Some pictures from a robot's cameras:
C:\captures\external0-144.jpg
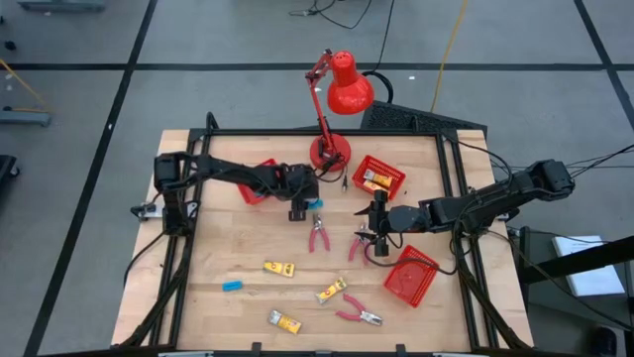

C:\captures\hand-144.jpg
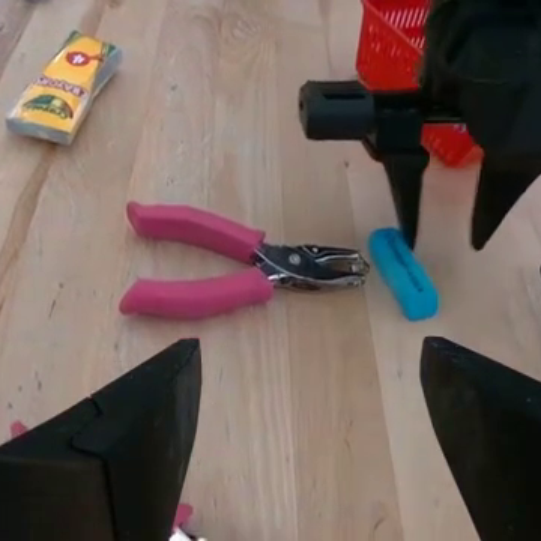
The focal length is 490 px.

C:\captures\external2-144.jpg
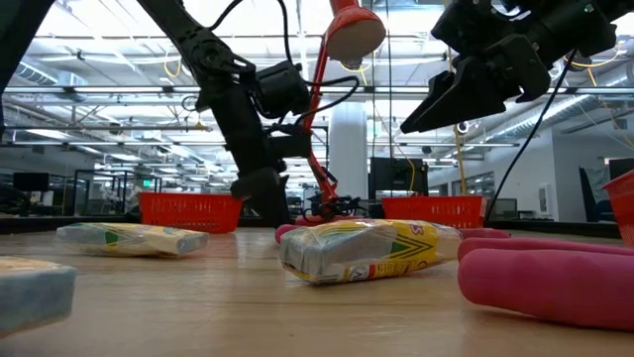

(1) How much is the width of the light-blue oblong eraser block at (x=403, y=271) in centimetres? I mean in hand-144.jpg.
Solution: 2.3 centimetres
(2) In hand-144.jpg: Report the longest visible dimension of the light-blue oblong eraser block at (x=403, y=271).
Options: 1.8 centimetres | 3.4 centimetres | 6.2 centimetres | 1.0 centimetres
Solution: 6.2 centimetres
